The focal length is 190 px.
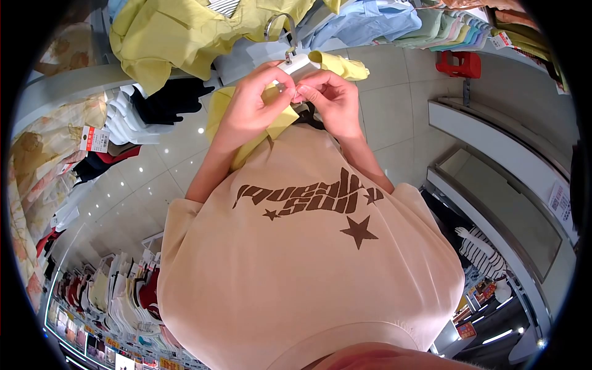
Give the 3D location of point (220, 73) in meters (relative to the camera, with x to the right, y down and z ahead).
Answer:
(-0.543, -0.811, 1.073)

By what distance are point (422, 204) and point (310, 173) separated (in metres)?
0.26

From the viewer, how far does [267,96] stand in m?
0.27

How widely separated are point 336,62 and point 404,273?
14.72 inches

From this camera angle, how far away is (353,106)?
0.895 ft

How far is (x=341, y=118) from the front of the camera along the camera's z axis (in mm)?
278

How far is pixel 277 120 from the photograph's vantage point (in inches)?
12.67

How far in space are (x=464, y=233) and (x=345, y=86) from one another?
2241 mm

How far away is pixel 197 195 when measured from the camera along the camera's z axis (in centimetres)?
32.9

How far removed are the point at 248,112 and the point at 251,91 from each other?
0.03 meters

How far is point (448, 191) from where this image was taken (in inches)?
74.69

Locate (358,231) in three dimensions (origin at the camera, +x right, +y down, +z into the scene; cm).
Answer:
(7.5, 5.2, 21.7)

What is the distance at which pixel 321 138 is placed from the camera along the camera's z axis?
0.32 m

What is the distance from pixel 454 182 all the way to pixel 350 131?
241.8cm

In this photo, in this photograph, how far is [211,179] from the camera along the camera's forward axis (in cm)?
30.8

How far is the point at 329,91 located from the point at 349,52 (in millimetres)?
1372

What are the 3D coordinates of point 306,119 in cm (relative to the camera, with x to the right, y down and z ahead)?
(2.0, -14.4, 37.7)

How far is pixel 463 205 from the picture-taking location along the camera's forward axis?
1.60m
